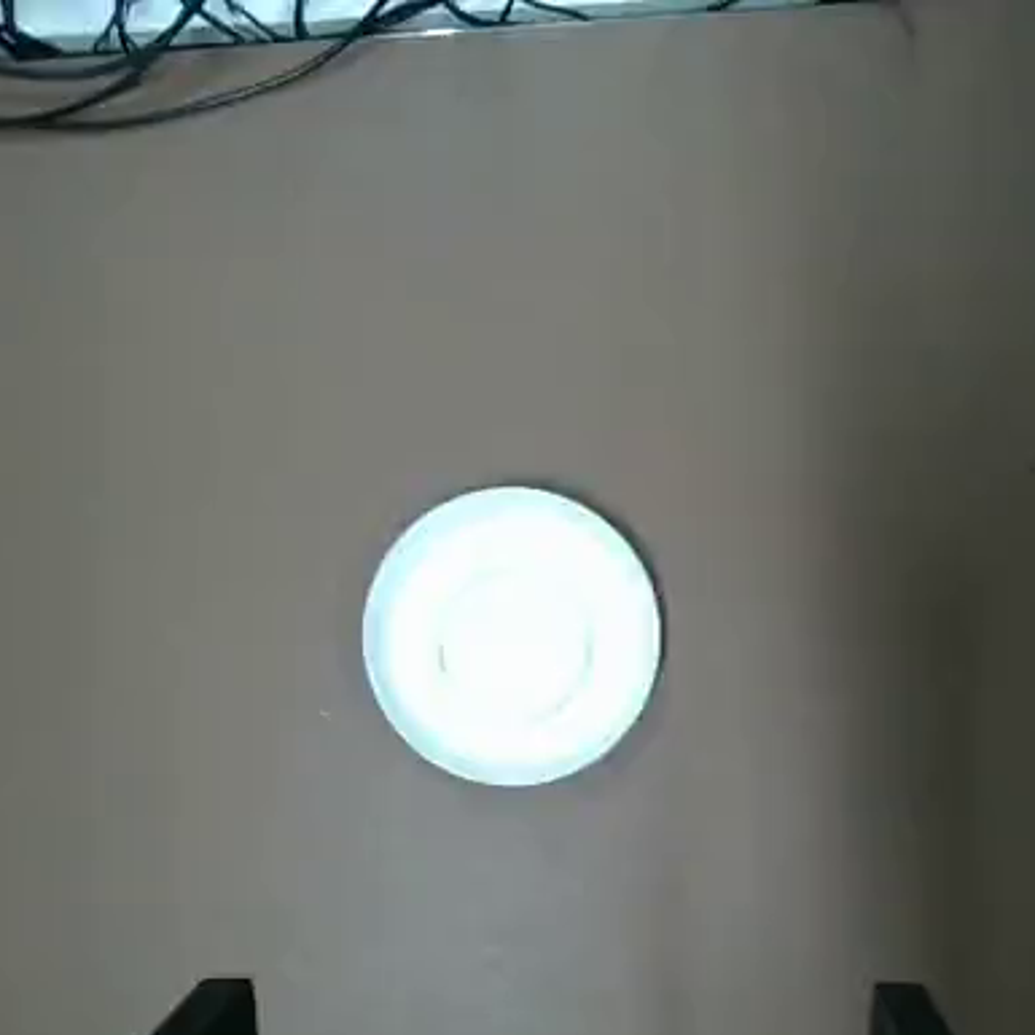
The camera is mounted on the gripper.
need width of the white round disc at pixel (509, 611)
Use inches.

7.3 in

